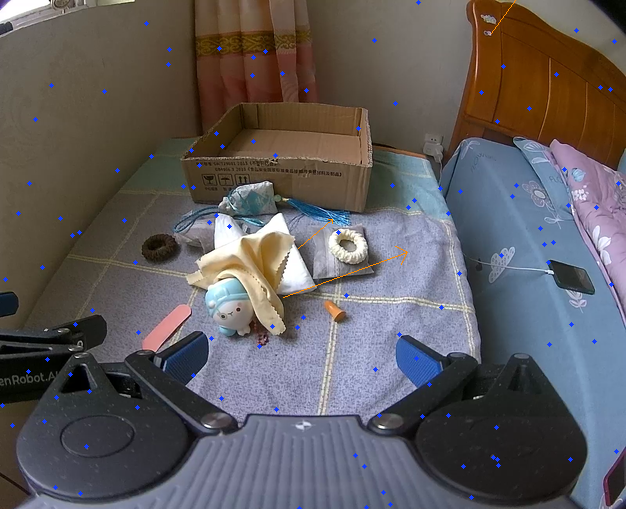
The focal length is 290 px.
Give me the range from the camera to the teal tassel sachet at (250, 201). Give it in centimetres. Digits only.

36.9

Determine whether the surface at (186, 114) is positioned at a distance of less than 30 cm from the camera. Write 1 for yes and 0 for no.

0

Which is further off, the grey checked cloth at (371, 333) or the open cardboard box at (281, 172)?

open cardboard box

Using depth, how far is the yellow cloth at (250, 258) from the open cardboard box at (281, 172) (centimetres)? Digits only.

15.4

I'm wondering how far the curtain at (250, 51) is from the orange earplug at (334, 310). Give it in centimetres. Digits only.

73.0

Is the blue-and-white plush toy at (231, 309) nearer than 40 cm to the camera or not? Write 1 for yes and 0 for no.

1

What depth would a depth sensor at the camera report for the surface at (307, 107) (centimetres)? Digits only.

50.4

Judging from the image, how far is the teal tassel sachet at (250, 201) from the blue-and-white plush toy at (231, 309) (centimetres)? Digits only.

17.1

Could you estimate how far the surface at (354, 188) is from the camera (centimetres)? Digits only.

35.9

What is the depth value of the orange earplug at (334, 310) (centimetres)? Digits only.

28.2

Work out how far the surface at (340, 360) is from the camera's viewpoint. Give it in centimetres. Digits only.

25.9

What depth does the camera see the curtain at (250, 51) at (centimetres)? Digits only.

61.6

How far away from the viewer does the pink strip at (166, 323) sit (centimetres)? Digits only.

27.8

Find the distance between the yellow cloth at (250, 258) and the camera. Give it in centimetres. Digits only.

24.9

